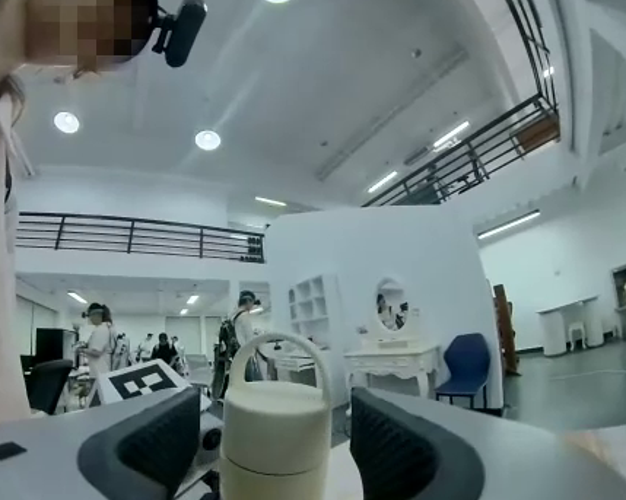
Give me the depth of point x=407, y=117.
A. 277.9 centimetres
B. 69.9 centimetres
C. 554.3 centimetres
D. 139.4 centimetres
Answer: C
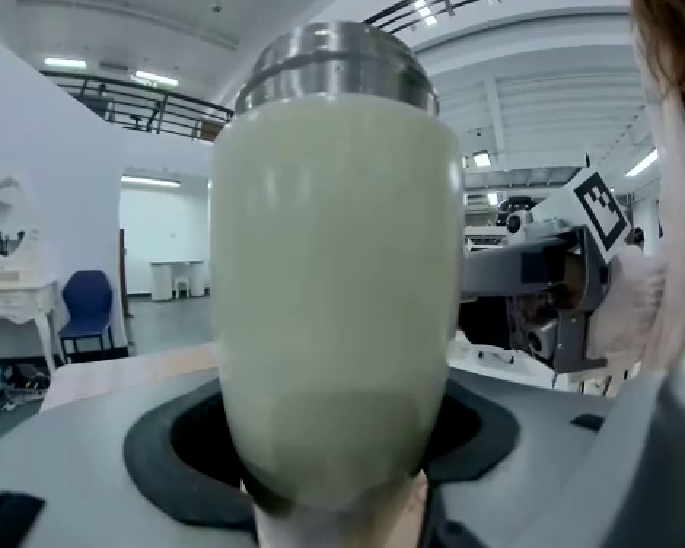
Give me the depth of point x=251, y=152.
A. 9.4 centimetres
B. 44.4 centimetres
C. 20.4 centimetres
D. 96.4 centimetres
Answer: A
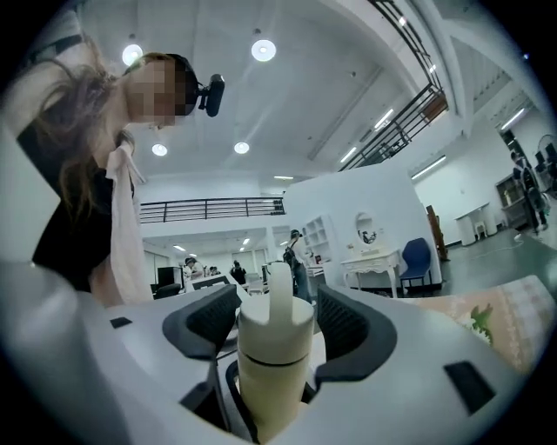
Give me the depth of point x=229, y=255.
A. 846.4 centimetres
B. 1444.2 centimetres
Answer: A
